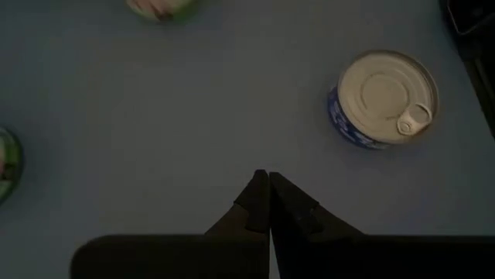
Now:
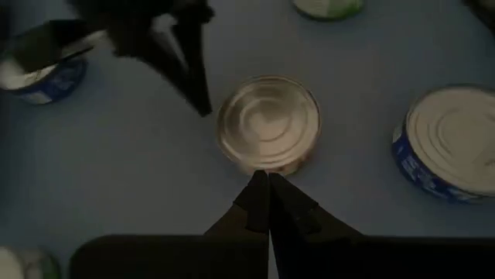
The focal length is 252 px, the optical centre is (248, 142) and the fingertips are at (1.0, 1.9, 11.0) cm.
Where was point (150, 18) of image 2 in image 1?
out of view
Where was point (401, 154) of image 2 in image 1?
[333, 109]
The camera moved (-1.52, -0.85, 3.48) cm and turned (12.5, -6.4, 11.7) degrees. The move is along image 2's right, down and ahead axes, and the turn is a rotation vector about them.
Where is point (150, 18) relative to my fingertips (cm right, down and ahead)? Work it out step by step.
Same point in image 1: out of view, so can't triangulate
Estimated depth ~ 16.5 cm
Right of the camera = (x - centre x) * depth / focal length = (150 - 248) * 16.5 / 252 = -6.4 cm
Down from the camera = (y - centre y) * depth / focal length = (18 - 142) * 16.5 / 252 = -8.1 cm
From the fingertips = (right, down, depth) - fingertips = (-6.4, -8.1, 16.5) - (1.0, 1.9, 11.0) = (-7.4, -10.0, 5.5) cm
If I closed now, would that point be between the fingertips? no
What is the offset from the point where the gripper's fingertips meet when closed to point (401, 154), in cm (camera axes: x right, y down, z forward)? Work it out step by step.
Same point in image 1: (333, 109)
Lens distortion: small
With the camera's turn undone = (333, 109) rotated by (-12.5, 6.4, -11.7) degrees = (361, 144)
Disparity in x = 361 - 401 = -40 px
Pixels from centre = 361 - 248 = 113 px
Depth = (focal length * move right - pixels from centre * move ahead) / disparity = (252 * (-1.52) - 113 * 3.48) / (-40) = (-383.04 - 393.24) / (-40) = -776.28 / (-40) = 19.4 cm
Right of the camera = (x - centre x) * depth / focal length = (401 - 248) * 19.4 / 252 = 11.8 cm
Down from the camera = (y - centre y) * depth / focal length = (154 - 142) * 19.4 / 252 = 0.9 cm
From the fingertips = (right, down, depth) - fingertips = (11.8, 0.9, 19.4) - (1.0, 1.9, 11.0) = (10.8, -1.0, 8.4) cm
If I closed now, would that point be between the fingertips? no
